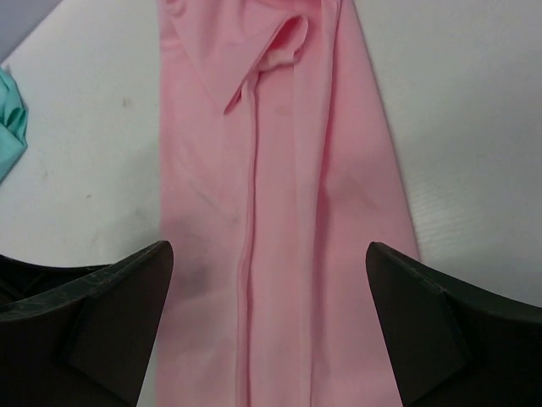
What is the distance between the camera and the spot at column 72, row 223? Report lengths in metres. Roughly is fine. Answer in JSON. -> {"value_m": 0.44}
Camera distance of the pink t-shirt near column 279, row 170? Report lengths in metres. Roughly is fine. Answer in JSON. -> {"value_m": 0.28}
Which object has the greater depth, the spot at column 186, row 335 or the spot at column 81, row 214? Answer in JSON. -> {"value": "spot at column 81, row 214"}
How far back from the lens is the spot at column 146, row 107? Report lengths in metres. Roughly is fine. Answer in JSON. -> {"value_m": 0.39}
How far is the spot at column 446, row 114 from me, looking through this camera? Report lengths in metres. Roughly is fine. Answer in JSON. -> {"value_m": 0.22}
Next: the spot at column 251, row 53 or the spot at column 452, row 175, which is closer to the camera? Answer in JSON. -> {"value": "spot at column 452, row 175"}
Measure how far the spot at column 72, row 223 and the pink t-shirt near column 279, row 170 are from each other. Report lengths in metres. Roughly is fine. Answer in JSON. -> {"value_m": 0.32}
